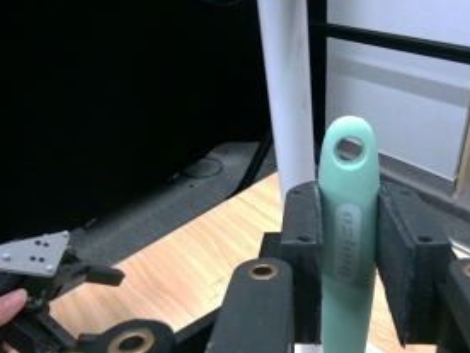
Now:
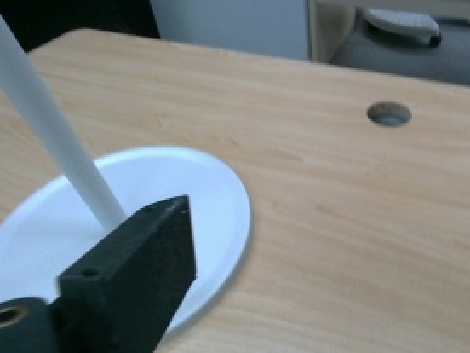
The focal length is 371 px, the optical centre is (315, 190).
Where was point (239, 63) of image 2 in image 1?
hidden
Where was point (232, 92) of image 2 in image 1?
hidden
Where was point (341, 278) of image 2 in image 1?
out of view
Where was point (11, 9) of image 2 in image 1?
[223, 95]
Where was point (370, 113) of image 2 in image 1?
out of view
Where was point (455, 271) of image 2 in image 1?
out of view
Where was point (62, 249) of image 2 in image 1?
out of view
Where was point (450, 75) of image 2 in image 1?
out of view
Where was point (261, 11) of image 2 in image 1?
[420, 125]
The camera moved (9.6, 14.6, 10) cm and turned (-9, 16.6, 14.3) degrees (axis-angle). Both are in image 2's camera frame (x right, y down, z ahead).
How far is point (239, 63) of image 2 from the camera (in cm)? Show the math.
In image 1: hidden, so can't triangulate
Depth ~ 50.6 cm
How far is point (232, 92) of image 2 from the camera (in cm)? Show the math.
In image 1: hidden, so can't triangulate
Depth ~ 45.2 cm
